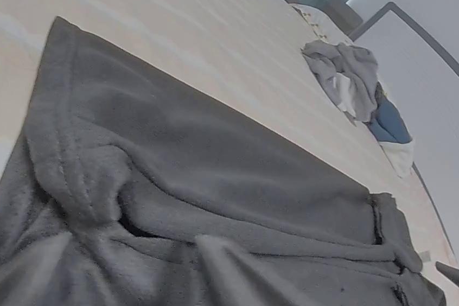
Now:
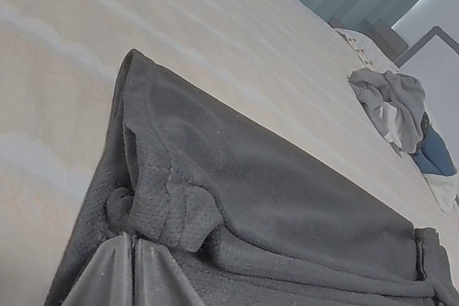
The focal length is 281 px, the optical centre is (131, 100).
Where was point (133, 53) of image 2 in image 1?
[57, 20]
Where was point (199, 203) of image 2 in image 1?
[126, 169]
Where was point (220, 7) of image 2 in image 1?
out of view
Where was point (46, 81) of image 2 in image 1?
out of view
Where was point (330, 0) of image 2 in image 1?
out of view
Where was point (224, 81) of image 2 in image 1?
[164, 49]
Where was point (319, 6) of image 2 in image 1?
out of view
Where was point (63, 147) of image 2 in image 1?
out of view
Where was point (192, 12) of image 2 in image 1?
out of view
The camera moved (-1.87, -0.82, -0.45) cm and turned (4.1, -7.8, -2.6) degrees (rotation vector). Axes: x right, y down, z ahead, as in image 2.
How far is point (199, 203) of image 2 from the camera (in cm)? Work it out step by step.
Match in image 1: (126, 169)
Lens distortion: too large to triangulate
Depth by eye ≈ 12.3 cm
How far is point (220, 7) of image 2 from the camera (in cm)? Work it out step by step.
Match in image 1: out of view, so can't triangulate
Depth by eye ≈ 36.2 cm
